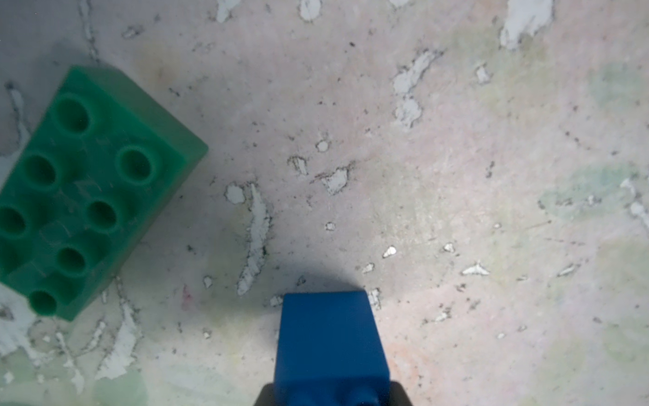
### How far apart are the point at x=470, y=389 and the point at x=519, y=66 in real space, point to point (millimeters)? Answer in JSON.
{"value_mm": 122}

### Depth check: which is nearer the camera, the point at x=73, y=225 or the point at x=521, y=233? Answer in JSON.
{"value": "point at x=73, y=225"}

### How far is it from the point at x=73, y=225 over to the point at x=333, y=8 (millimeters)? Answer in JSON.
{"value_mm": 90}

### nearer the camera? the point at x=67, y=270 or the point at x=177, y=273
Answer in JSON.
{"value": "point at x=67, y=270"}

